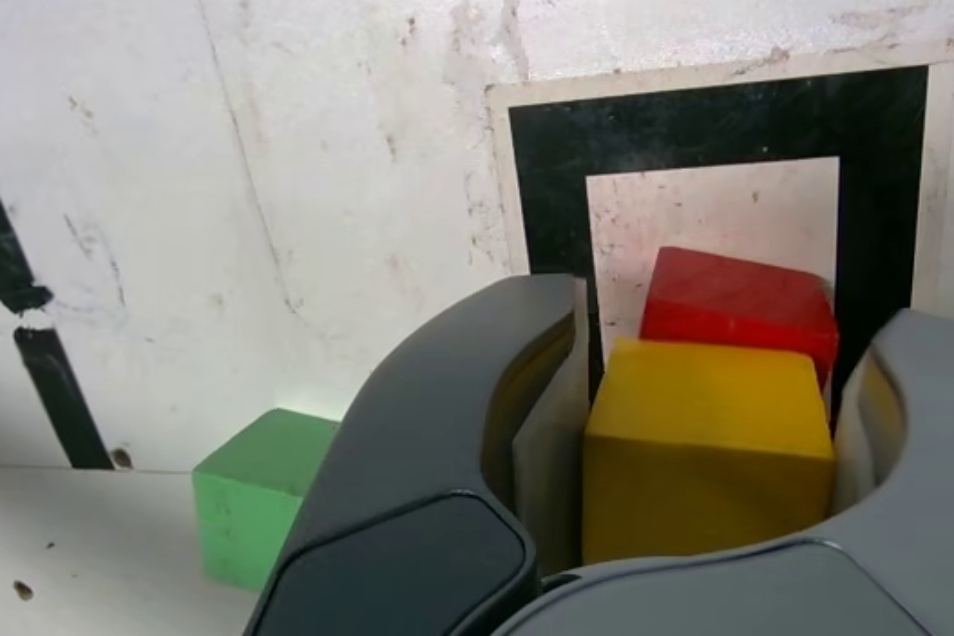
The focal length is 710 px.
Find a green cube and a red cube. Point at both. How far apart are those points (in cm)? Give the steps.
Green cube: pixel (254, 490), depth ≈ 19.6 cm
Red cube: pixel (741, 303), depth ≈ 15.0 cm
Gap across the image ≈ 13.2 cm
Depth gap = 19.6 - 15.0 = 4.6 cm
Distance = sqrt(gap across the image^2 + depth gap^2) = sqrt(13.2^2 + 4.6^2) = 14.0 cm
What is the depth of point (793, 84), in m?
0.160
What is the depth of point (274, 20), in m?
0.181
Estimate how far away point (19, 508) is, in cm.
28.4
